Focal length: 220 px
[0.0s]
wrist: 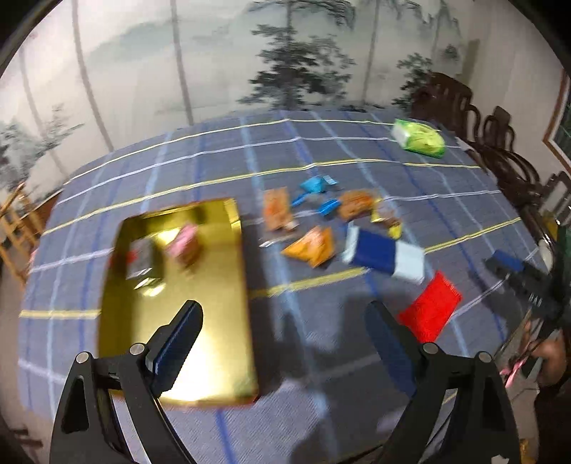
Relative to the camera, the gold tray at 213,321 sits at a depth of 230 millimetres.
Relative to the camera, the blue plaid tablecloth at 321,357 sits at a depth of 209 millimetres.
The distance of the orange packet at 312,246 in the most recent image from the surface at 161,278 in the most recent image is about 200 millimetres.
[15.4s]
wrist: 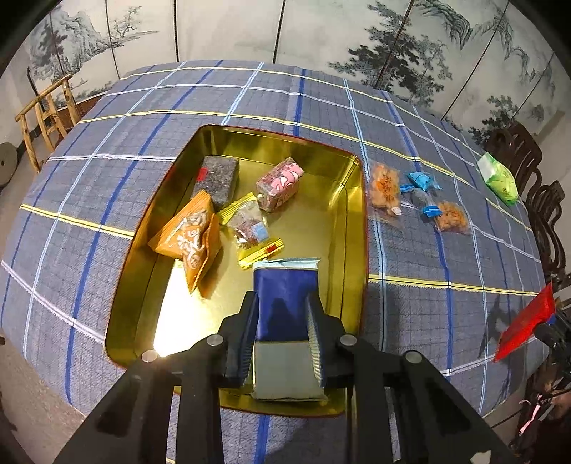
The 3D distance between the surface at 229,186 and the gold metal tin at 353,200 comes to 122 millimetres.
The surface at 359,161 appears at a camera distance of 206 millimetres.
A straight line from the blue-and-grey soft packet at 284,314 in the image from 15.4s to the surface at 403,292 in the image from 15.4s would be 135 millimetres long.
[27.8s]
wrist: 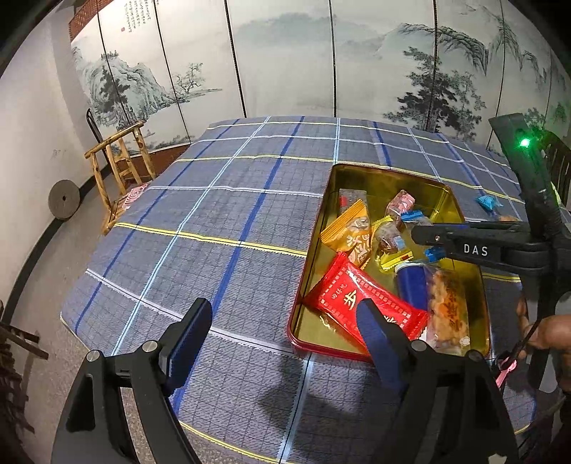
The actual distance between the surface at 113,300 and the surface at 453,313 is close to 388 millimetres.
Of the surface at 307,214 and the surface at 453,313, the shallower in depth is the surface at 453,313.
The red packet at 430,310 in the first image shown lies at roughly 223 millimetres from the camera.
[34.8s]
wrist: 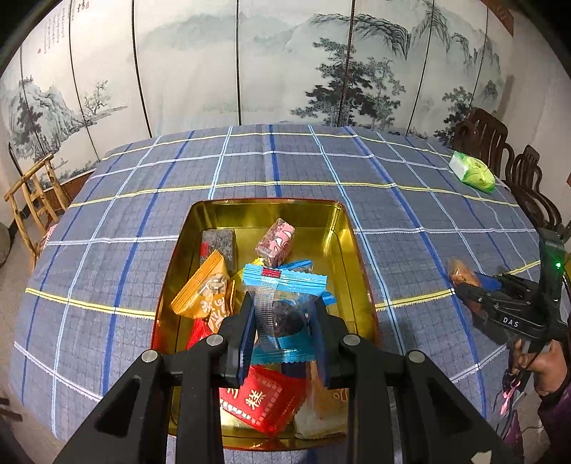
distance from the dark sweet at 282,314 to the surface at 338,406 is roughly 100 millimetres
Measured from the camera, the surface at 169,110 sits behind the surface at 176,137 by 357 millimetres.
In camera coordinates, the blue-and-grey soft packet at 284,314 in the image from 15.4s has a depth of 163 millimetres.
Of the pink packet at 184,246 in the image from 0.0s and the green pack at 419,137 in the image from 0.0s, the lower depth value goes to the pink packet.
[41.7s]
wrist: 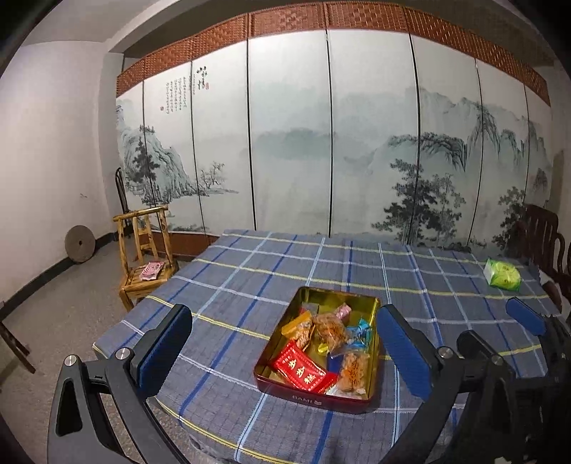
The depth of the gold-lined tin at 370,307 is 422 millimetres.
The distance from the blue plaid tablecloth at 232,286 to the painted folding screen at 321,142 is 953 millimetres.
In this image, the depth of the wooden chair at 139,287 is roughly 1041 millimetres.
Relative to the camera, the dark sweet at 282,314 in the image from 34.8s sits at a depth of 101 millimetres.
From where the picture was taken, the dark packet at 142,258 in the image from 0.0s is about 240 millimetres away.
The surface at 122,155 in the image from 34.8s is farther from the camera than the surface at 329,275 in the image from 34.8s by 201 millimetres.
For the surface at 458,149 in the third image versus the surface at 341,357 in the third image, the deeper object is the surface at 458,149 in the third image.
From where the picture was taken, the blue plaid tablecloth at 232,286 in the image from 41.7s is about 552 millimetres away.
